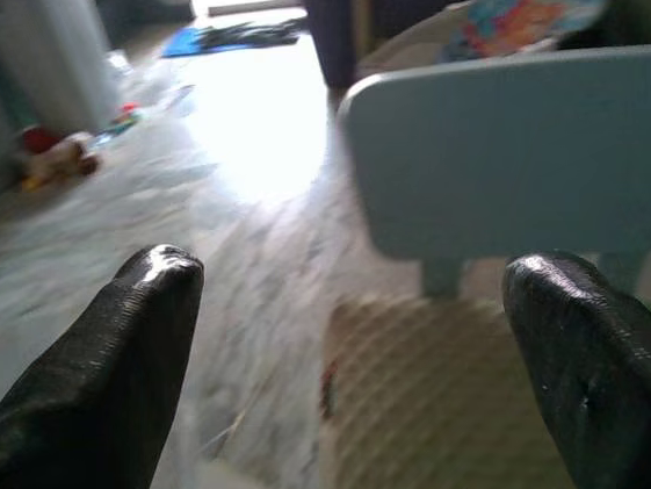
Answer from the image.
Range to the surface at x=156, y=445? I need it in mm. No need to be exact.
78 mm.
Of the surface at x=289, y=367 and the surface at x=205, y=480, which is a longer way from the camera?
The surface at x=289, y=367.
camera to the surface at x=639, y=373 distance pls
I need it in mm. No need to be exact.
61 mm.
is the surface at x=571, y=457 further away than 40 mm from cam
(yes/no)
Yes.
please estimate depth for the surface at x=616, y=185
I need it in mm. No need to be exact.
438 mm.
